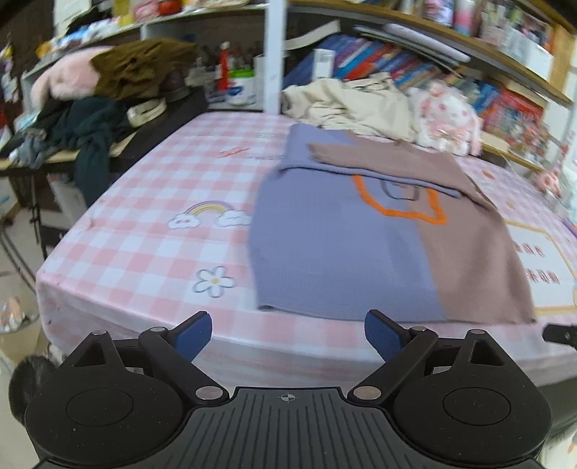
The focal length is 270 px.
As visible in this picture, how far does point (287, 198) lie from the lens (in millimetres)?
337

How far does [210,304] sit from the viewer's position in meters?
0.23

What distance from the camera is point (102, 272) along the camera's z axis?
0.24 meters

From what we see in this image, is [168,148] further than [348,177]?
Yes

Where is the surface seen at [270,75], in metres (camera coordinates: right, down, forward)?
(-0.045, -0.421, 0.559)

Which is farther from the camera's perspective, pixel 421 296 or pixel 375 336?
pixel 421 296

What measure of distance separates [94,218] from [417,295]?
41.1 centimetres

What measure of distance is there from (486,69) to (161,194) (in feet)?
3.12

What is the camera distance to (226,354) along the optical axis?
0.708 feet

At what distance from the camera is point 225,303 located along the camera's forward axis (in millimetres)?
232

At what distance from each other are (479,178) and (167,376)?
661 mm

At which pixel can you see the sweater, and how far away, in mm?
(379, 235), 299 mm

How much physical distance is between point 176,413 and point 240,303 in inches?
7.27

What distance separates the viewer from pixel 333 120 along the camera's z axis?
555 millimetres

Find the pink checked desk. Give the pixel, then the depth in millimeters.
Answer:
(144, 245), 275 millimeters

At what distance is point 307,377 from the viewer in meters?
0.21

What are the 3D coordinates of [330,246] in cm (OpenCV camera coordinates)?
(4.3, -0.3, 28.1)

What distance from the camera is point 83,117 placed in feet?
1.34

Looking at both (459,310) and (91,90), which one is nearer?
(459,310)
